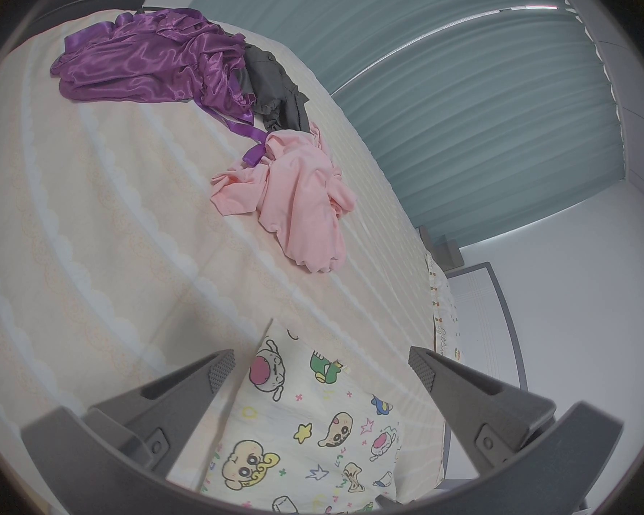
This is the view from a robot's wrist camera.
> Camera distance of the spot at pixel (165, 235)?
142 mm.
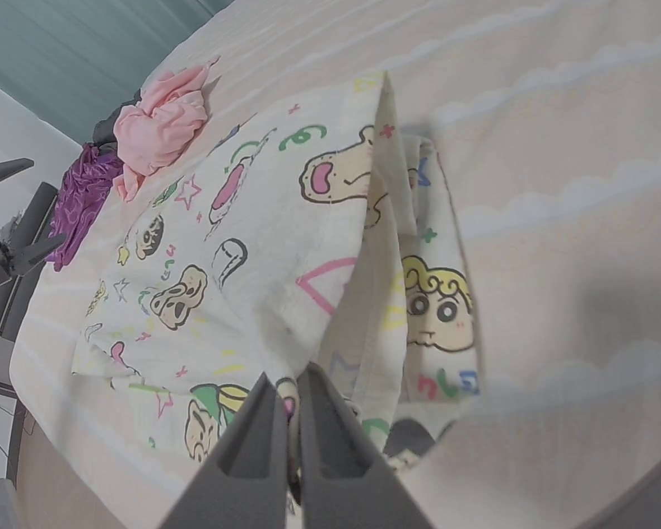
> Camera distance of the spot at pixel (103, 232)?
406 mm.
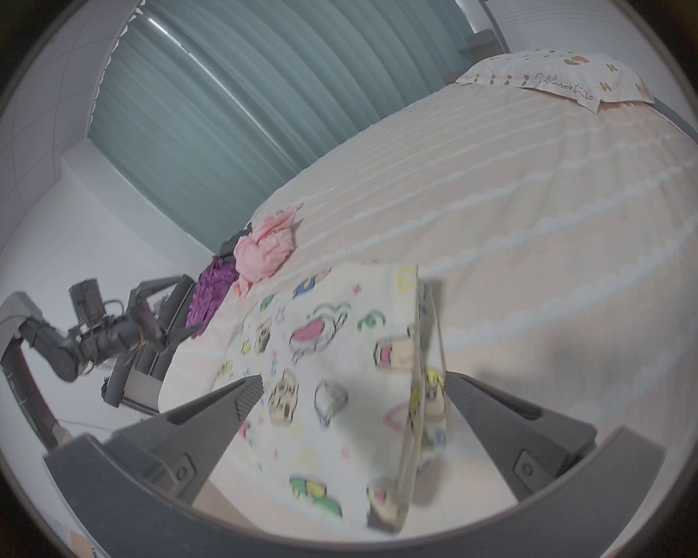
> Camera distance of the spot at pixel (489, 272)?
146 mm.
